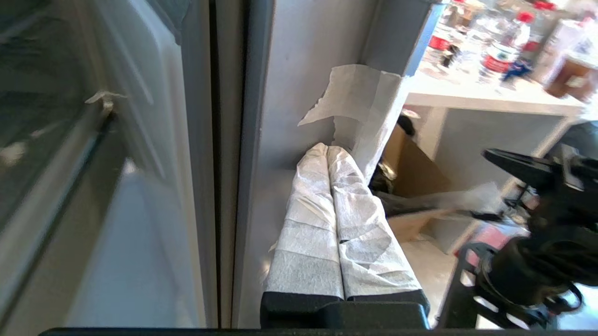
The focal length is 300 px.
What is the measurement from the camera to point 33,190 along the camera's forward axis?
1.253 ft

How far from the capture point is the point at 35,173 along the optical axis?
1.266 ft

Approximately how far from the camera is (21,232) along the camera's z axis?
36.2 centimetres

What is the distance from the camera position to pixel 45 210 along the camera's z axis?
0.40 m
